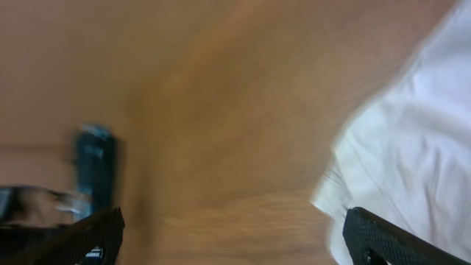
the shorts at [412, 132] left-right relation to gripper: right
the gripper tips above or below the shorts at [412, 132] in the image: below
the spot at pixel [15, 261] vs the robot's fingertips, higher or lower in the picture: lower
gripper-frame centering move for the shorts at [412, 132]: 19cm to the right, then 3cm down
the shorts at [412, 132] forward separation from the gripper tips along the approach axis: 15cm
